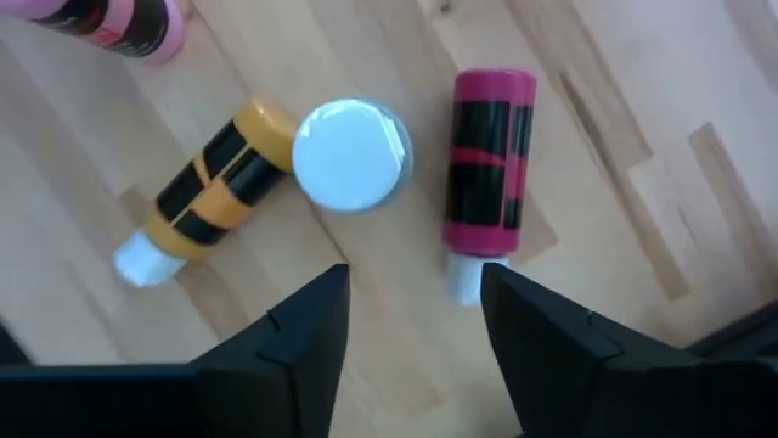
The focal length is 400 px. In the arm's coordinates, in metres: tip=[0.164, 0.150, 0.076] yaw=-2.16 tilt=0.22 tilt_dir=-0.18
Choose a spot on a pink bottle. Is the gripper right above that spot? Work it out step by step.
Pink bottle: at (495, 91)
Spot straight below the gripper: (424, 224)
Gap right in the picture ≈ 0.028 m
Gap up in the picture ≈ 0.059 m
Picture right, in the arm's axes = (cos(yaw), sin(yaw)) = (cos(-2.16), sin(-2.16)) = (-0.556, -0.831)
Picture up, in the arm's axes = (-sin(yaw), cos(yaw)) = (0.831, -0.556)
Move = gap right * picture right + gap up * picture up = 0.028 * (-0.556, -0.831) + 0.059 * (0.831, -0.556) = (0.033, -0.056) m
Target = tip + move = (0.164, 0.150) + (0.033, -0.056) = (0.197, 0.094) m
Length of the move = sqrt(0.033^2 + (-0.056)^2) = 0.065 m
Lined up (within 0.02 m)? 0.065 >= 0.02, so no
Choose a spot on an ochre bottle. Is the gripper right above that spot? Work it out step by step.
Ochre bottle: at (209, 198)
Spot straight below the gripper: (424, 224)
Gap right in the picture ≈ -0.090 m
Gap up in the picture ≈ 0.016 m
Picture right, in the arm's axes = (cos(yaw), sin(yaw)) = (cos(-2.16), sin(-2.16)) = (-0.556, -0.831)
Picture up, in the arm's axes = (-sin(yaw), cos(yaw)) = (0.831, -0.556)
Move = gap right * picture right + gap up * picture up = -0.090 * (-0.556, -0.831) + 0.016 * (0.831, -0.556) = (0.063, 0.066) m
Target = tip + move = (0.164, 0.150) + (0.063, 0.066) = (0.227, 0.216) m
Length of the move = sqrt(0.063^2 + 0.066^2) = 0.091 m
Lined up (within 0.02 m)? 0.091 >= 0.02, so no
